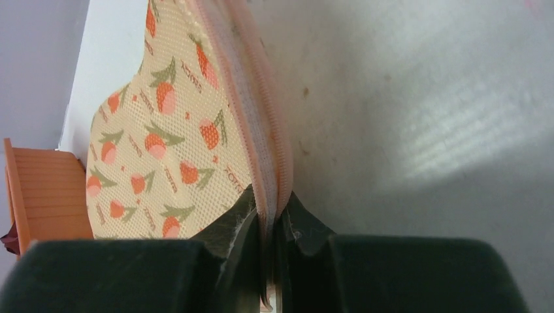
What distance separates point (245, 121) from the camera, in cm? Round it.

about 10 centimetres

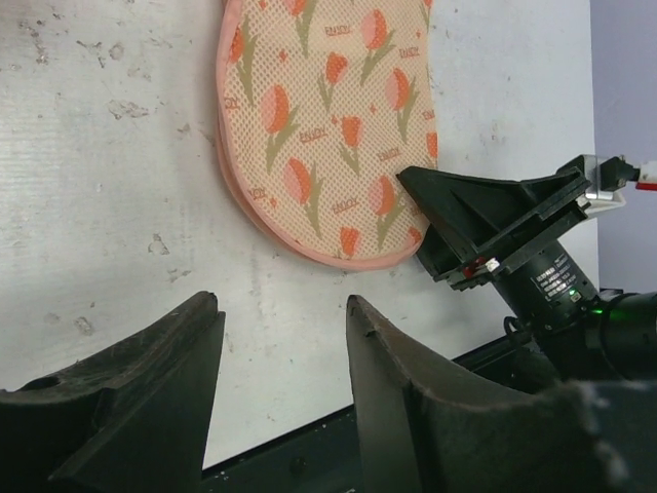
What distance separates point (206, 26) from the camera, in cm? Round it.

about 28 centimetres

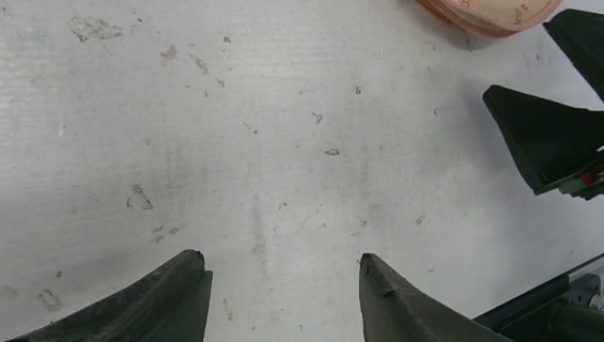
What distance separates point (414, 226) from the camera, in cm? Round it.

about 34 centimetres

